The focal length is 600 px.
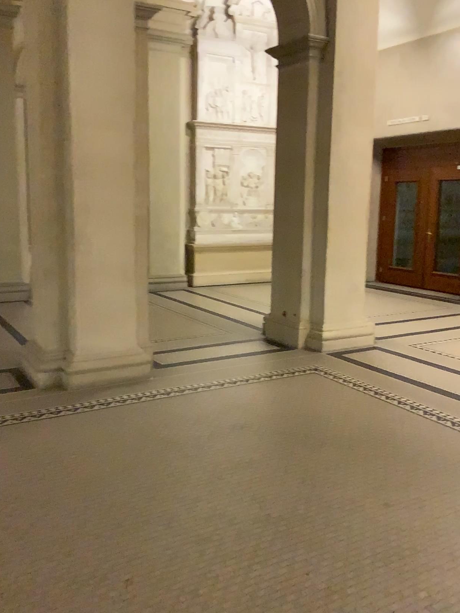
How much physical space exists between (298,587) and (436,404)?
8.29ft

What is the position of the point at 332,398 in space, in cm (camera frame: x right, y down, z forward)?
(80, 72, 476)

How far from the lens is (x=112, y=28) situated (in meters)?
4.67

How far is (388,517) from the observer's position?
3003mm

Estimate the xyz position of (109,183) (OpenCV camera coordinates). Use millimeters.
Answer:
(-981, -996, 4839)

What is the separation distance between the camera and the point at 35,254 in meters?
4.97

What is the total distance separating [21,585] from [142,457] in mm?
1254

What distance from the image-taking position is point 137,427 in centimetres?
411

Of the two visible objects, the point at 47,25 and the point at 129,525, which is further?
the point at 47,25

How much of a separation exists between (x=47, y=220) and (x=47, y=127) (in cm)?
75

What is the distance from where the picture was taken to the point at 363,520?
9.75 feet

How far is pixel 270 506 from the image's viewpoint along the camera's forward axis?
3.09m

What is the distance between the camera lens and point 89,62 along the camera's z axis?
4633 millimetres

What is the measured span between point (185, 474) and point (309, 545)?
91 centimetres

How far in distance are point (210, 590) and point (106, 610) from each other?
408mm

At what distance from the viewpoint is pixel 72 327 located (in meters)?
4.96

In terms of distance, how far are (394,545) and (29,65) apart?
4.23 m

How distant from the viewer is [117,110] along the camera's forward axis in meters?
4.76

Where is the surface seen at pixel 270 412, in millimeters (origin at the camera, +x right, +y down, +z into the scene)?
(293, 773, 4428)
